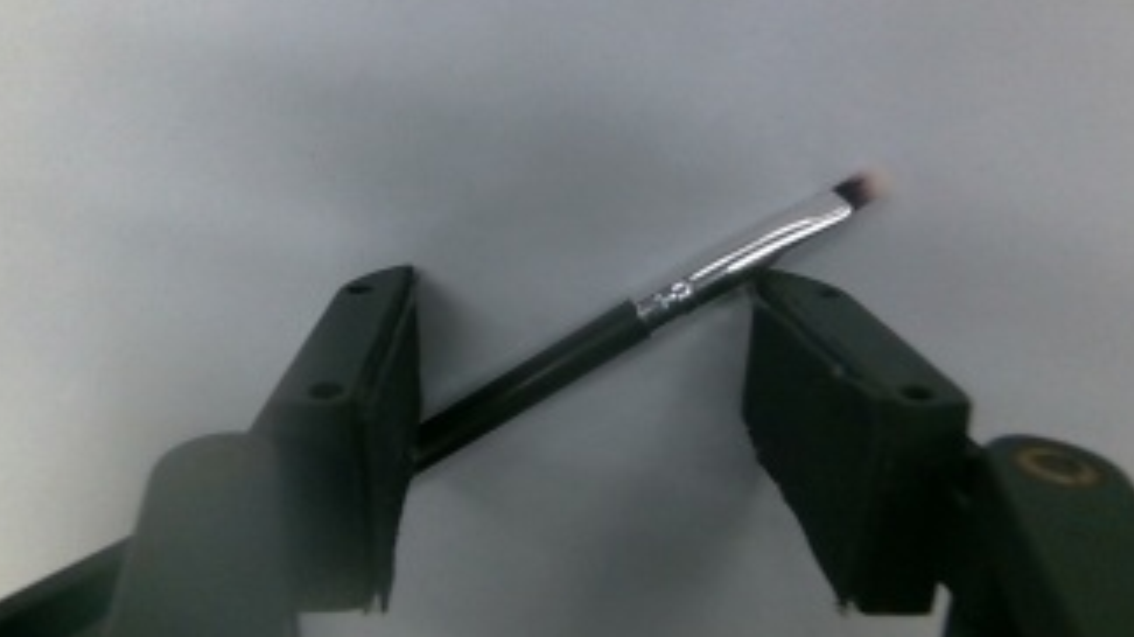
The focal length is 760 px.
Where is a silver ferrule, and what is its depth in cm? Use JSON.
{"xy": [810, 218], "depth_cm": 10.3}
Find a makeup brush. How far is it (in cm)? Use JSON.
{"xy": [638, 316], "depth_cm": 10.6}
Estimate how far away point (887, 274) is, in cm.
10.5
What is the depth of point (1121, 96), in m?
0.10
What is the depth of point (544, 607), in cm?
11.5
